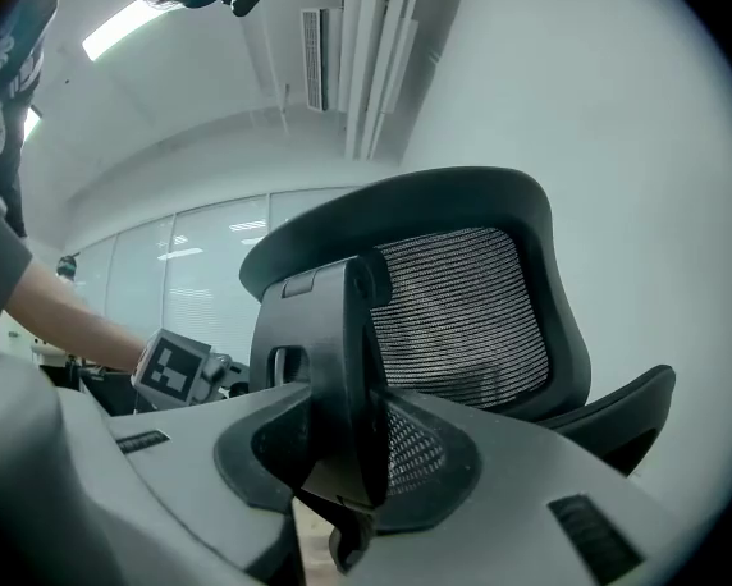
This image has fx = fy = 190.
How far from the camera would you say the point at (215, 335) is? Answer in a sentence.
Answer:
By my estimate, the point at (215, 335) is 1.3 m from the camera.
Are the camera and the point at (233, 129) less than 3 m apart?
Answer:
Yes
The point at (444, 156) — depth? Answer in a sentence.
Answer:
The camera sees the point at (444, 156) at a depth of 1.1 m.
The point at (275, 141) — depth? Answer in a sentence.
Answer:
The camera sees the point at (275, 141) at a depth of 1.6 m.
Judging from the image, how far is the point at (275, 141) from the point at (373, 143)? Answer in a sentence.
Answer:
A string stretched from the point at (275, 141) to the point at (373, 143) would measure 1.1 m.
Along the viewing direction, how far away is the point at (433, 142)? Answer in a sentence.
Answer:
The distance between the lens and the point at (433, 142) is 1.2 m.
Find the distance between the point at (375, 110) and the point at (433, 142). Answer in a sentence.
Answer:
The real-world distance between the point at (375, 110) and the point at (433, 142) is approximately 0.6 m.
